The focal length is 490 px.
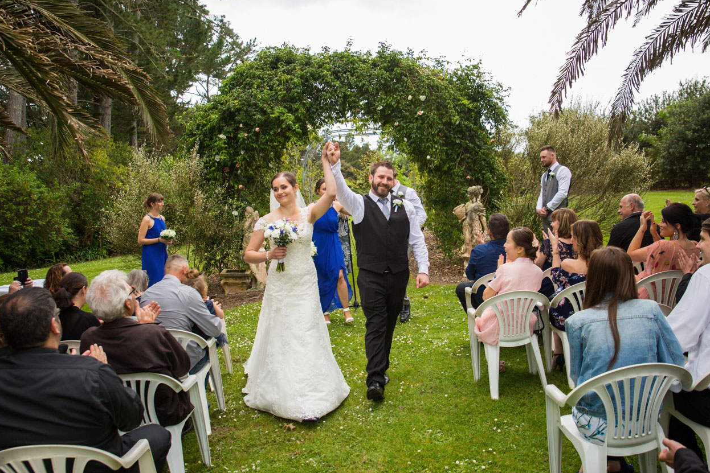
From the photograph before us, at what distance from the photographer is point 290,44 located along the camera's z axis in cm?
1027

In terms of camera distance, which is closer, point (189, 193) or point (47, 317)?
point (47, 317)

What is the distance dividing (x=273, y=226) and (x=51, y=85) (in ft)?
7.32

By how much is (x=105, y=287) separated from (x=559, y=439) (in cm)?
289

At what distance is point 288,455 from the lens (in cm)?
367

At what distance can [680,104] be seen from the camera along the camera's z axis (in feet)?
79.7

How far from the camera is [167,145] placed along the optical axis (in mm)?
5341

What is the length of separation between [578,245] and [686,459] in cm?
229

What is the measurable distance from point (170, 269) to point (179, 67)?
21.9m

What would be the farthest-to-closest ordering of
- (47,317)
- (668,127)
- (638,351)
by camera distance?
(668,127) → (638,351) → (47,317)

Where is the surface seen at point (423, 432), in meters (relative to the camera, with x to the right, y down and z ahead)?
(0.55, 1.59, 3.92)

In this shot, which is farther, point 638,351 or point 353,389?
point 353,389

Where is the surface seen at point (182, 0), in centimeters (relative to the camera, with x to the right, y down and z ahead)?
(-691, -940, 1918)

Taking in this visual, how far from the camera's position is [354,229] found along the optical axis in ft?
14.5

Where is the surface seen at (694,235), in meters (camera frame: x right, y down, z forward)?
(2.99, 0.00, 4.45)

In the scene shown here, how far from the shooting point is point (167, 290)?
3985 mm

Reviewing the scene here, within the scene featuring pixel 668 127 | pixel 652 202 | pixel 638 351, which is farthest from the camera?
pixel 668 127

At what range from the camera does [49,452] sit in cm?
200

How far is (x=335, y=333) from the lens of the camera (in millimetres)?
6839

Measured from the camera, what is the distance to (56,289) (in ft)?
13.4

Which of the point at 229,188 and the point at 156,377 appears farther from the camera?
the point at 229,188

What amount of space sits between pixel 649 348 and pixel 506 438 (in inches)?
59.1

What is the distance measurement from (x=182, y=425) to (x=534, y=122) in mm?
14293
